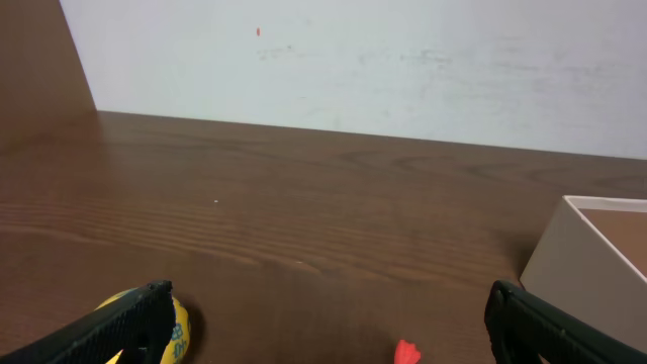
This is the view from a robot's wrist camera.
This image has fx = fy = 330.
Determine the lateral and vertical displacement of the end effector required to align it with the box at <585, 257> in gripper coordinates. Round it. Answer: Right: 19 cm and down: 8 cm
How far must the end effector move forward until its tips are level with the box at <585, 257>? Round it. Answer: 12 cm
